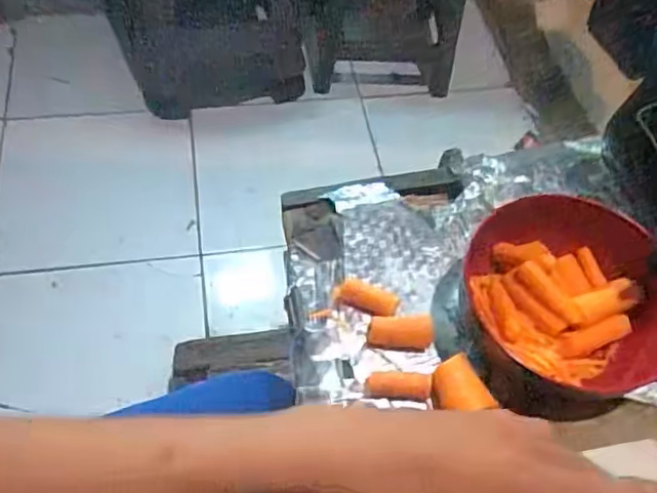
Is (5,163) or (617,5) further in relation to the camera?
(617,5)

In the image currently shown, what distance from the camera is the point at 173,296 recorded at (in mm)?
1132

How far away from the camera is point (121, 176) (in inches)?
60.25

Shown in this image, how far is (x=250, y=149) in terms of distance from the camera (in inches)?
54.00

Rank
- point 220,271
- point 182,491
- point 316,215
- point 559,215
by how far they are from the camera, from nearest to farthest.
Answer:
point 182,491 → point 559,215 → point 316,215 → point 220,271

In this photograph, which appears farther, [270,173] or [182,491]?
[270,173]

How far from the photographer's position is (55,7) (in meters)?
1.482

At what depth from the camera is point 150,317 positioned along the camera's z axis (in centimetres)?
109.8

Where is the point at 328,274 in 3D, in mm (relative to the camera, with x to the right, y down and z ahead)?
(0, 21, 456)

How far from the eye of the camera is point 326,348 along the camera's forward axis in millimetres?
428

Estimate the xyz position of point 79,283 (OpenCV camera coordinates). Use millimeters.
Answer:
(-482, 72, 1139)

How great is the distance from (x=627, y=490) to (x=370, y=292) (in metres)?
0.213

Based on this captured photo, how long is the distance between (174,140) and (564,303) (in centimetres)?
117.8

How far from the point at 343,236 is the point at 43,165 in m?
1.290

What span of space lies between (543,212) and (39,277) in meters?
1.002

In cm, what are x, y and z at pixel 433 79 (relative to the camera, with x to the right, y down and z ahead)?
(26.5, -42.3, 153.5)

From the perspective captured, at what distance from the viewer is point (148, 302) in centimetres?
111.7

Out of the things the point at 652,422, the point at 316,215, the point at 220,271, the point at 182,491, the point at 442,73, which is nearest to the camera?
the point at 182,491

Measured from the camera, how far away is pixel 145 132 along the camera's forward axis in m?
1.445

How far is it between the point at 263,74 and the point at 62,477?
1.323 metres

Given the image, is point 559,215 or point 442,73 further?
point 442,73

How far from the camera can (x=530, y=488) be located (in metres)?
0.282

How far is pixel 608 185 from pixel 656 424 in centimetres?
22.1
